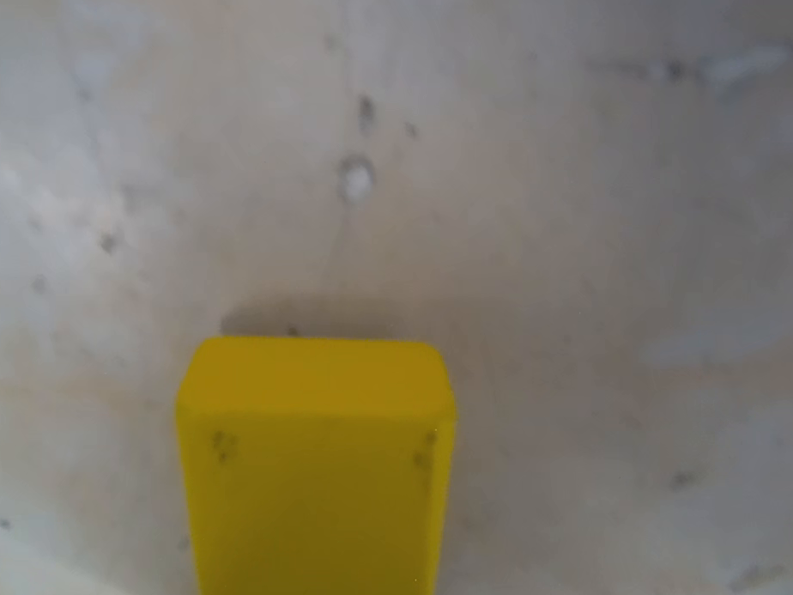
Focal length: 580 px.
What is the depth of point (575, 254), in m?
0.07
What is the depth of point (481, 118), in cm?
6.1
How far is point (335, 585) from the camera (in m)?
0.07
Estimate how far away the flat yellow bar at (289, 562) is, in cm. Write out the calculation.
Physical size: about 2.9 cm
Edges: (194, 562), (438, 562)
Size in the image = 438 - 194 = 244 px
Depth = focal length * physical size / size in the image = 580 * 2.9 / 244 = 6.9 cm
